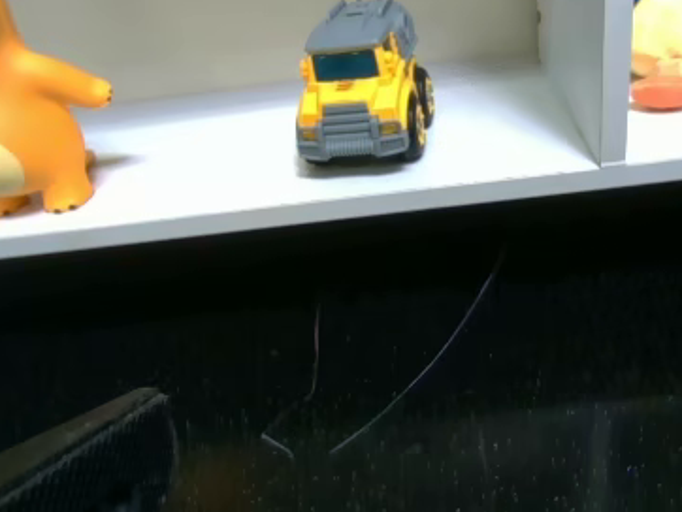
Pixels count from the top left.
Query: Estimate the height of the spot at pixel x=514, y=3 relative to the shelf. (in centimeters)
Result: 3.4 cm
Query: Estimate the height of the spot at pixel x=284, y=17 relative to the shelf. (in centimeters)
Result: 4.5 cm
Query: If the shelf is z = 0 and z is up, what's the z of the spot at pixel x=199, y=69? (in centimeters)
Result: 1.7 cm
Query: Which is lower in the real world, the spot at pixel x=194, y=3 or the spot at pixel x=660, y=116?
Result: the spot at pixel x=660, y=116
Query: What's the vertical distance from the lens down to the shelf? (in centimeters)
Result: 14.2 cm
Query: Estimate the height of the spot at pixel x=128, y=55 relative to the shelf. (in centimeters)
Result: 3.4 cm
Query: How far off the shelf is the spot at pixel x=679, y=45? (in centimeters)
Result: 2.8 cm
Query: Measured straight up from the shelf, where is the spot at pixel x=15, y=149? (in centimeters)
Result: 3.9 cm
